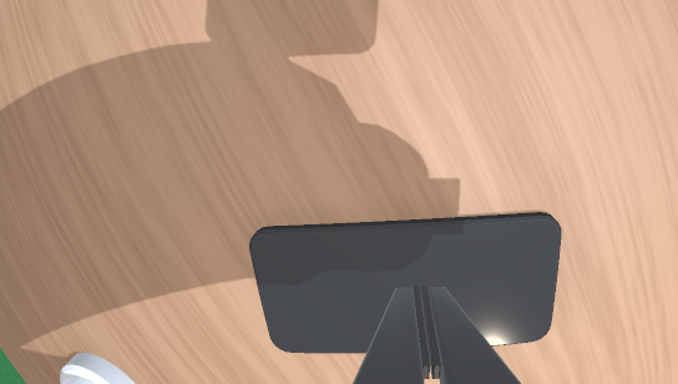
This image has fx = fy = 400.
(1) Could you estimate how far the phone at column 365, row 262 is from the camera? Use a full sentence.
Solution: Looking through the camera, the phone at column 365, row 262 is about 191 millimetres away.
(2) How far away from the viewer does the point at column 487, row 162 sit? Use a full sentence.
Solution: The camera depth at the point at column 487, row 162 is 176 millimetres.
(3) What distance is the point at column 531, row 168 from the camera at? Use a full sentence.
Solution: The point at column 531, row 168 sits 173 millimetres from the camera.
